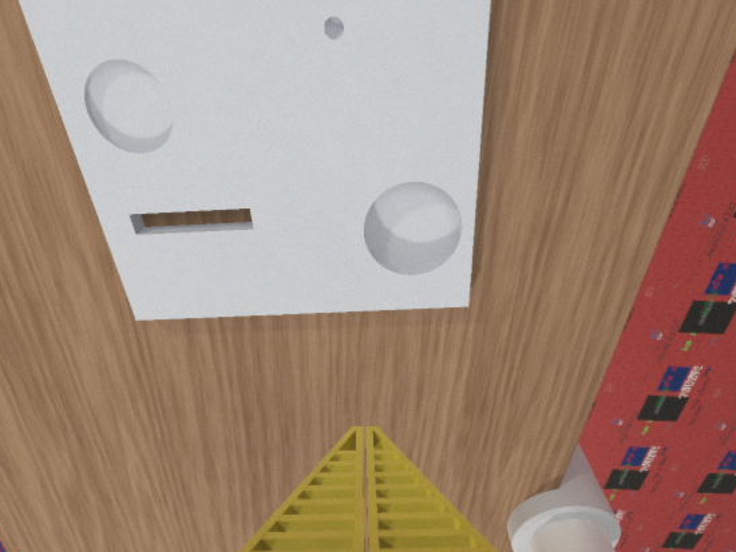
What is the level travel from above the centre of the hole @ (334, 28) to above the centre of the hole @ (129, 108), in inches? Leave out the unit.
4
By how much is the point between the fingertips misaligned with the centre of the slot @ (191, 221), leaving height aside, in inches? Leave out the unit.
4
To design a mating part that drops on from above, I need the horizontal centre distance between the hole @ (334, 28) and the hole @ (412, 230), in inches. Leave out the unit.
4
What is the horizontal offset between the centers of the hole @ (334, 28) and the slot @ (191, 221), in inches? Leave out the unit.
5
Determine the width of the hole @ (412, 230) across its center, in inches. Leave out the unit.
2
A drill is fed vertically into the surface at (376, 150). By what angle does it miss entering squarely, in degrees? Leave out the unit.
0
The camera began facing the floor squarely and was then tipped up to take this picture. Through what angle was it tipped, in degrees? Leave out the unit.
26
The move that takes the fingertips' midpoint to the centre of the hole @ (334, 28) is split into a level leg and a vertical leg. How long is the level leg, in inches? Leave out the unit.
5
